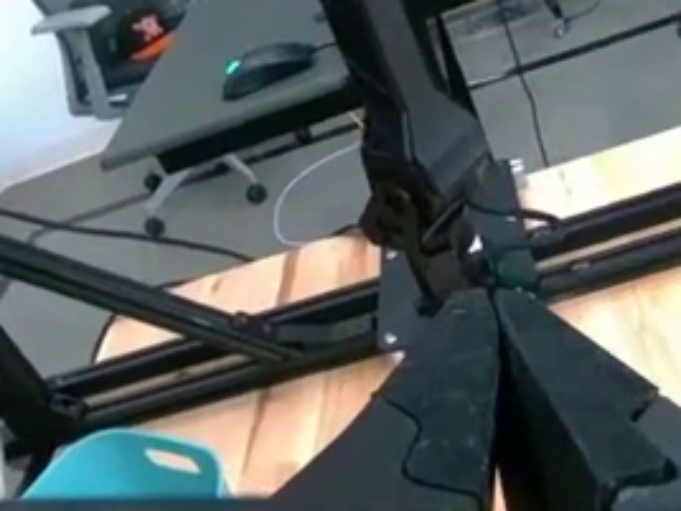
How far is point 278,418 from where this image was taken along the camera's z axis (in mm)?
643

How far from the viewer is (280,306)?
721mm

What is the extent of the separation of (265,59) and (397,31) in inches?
22.22

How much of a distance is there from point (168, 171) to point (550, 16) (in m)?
2.425

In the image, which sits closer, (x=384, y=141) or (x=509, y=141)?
(x=384, y=141)

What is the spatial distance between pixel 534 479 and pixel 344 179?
2727 millimetres

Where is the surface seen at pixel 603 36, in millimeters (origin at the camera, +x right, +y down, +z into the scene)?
(938, -777, 2797)

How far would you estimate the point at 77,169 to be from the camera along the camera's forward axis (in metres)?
3.642

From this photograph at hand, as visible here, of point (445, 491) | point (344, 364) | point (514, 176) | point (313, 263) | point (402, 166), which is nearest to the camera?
point (445, 491)

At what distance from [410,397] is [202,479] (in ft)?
1.619

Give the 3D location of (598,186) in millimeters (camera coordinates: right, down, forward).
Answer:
(223, -59, 690)

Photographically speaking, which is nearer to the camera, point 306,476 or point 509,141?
point 306,476

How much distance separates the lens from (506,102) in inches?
106.84

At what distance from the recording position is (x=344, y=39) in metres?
0.498

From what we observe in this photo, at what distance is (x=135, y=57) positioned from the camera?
9.423ft

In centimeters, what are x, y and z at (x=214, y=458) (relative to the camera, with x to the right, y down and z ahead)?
(-7.4, 12.2, 51.8)

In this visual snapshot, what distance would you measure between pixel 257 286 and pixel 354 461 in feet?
2.418

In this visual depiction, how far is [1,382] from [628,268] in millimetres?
495

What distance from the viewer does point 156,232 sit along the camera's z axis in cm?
294.3

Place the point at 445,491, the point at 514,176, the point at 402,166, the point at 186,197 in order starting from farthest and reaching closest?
the point at 186,197, the point at 514,176, the point at 402,166, the point at 445,491

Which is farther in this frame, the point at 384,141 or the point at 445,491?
the point at 384,141

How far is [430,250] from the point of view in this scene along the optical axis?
0.588 m

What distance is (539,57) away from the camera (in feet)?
9.365
